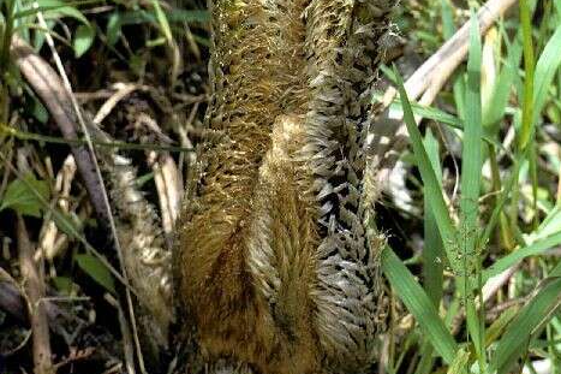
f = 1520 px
Width of the fallen branch at x=109, y=197 please. Answer in cm. Digits only.
3.2
what is distance between the dead twig at x=39, y=352 and the fallen branch at x=109, y=197
Answer in cm. Digits only.
11.4
Checking: how far is the fallen branch at x=109, y=197 from my camera right now? Answer in cm. Digits only.
102.4
